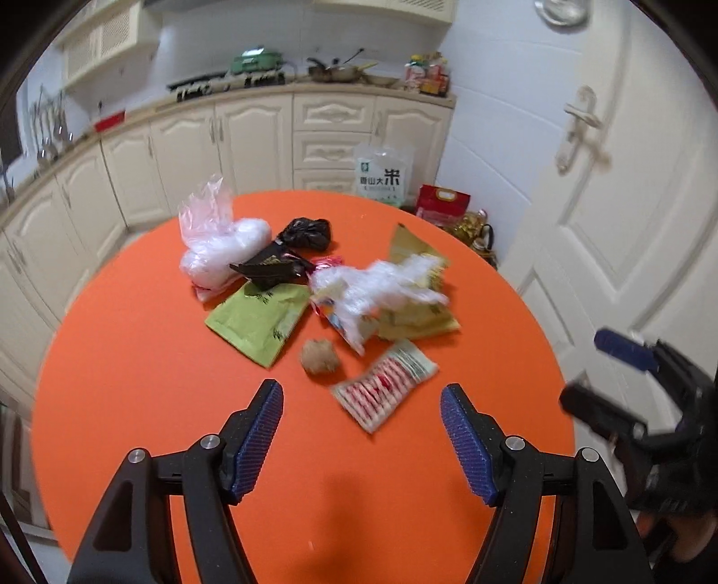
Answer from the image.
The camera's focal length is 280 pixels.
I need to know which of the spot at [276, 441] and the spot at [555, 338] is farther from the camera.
The spot at [555, 338] is the more distant one.
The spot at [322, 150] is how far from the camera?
I'd say 54.8 inches.
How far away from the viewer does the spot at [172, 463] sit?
About 2.6 inches from the camera.
